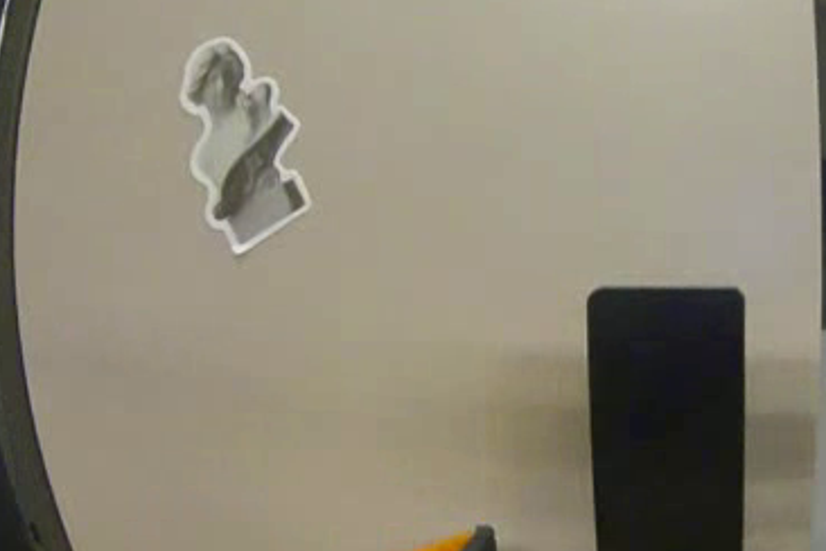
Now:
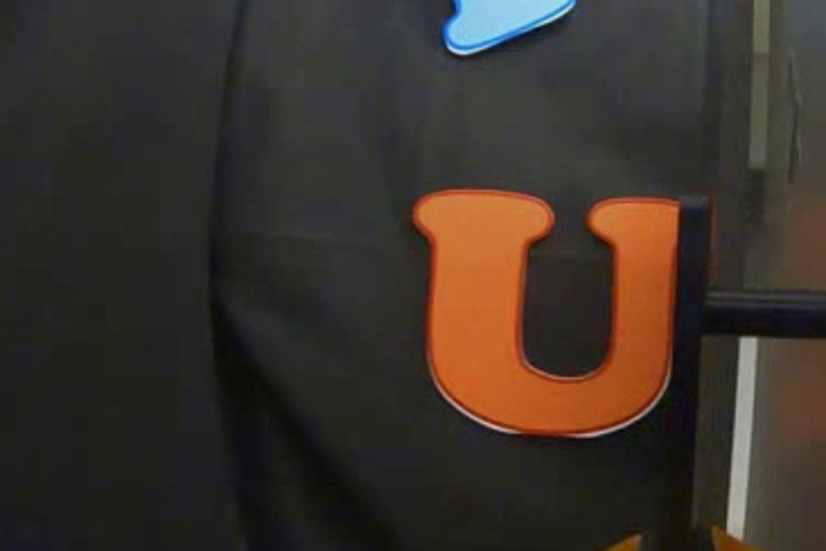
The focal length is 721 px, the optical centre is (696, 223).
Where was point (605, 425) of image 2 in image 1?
hidden
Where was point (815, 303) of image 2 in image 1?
moved
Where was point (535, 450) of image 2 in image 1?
hidden
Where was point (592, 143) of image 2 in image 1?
hidden
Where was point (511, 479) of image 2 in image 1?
hidden
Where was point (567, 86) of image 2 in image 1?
hidden
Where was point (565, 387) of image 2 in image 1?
hidden
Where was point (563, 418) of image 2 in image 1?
hidden
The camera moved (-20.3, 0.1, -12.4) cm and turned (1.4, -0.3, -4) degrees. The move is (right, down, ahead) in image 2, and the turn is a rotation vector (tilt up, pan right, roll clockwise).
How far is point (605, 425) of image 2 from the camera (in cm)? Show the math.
Same point in image 1: hidden, so can't triangulate
Depth ≈ 69.9 cm
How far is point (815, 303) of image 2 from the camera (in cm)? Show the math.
Same point in image 1: it moved, so can't triangulate
Depth ≈ 14.5 cm
